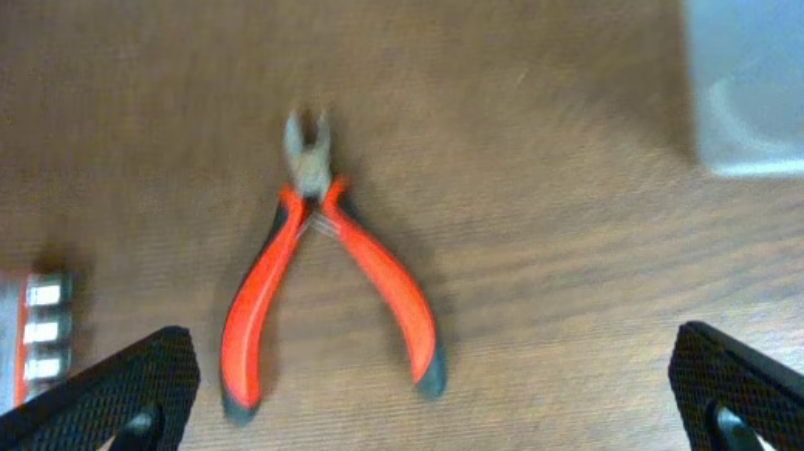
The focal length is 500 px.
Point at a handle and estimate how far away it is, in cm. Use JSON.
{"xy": [258, 288], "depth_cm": 17.1}
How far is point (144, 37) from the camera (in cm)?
19.8
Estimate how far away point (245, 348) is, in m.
0.168
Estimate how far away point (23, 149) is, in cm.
19.3
